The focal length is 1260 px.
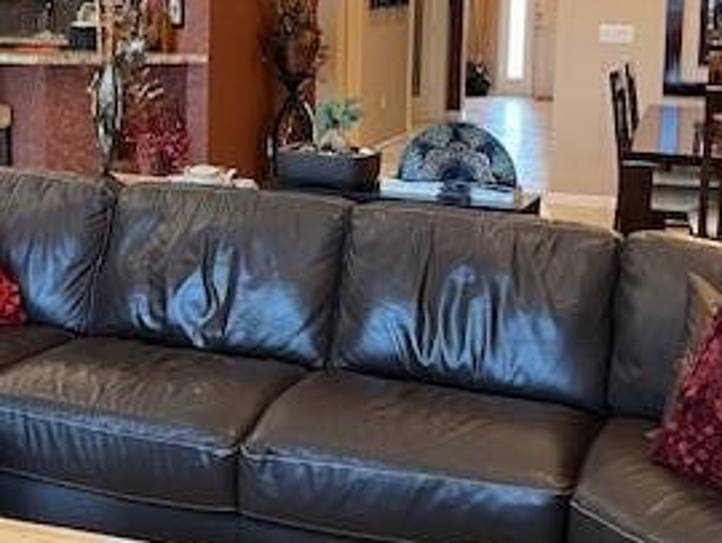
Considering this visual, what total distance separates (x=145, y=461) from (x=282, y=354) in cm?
58

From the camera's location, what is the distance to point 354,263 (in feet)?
11.1

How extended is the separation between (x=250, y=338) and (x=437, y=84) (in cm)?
917

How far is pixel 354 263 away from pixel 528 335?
0.50m

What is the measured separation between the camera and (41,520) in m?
3.07

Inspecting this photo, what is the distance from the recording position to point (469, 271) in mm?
3284

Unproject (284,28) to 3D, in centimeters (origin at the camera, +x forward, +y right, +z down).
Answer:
(736, -45, -144)

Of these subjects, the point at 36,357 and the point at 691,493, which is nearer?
the point at 691,493

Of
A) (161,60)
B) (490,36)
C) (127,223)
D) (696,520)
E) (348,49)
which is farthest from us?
(490,36)

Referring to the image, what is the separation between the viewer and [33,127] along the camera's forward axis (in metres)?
6.67

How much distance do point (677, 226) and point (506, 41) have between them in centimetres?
1079

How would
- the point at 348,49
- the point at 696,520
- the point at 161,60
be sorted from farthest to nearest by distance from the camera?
the point at 348,49, the point at 161,60, the point at 696,520

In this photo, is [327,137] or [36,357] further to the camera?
[327,137]

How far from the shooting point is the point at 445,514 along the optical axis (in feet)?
8.91

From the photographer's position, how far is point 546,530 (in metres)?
2.69

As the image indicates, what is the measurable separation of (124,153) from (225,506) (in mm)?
3746

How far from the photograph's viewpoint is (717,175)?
15.8 ft

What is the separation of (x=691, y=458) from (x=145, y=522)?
1.21 meters

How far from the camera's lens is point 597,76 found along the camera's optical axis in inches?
315

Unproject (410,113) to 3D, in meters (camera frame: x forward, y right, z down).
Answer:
(11.42, 0.45, -1.44)

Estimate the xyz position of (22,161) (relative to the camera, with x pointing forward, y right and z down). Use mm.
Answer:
(6780, -1858, -597)

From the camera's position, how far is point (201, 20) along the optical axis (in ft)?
21.4
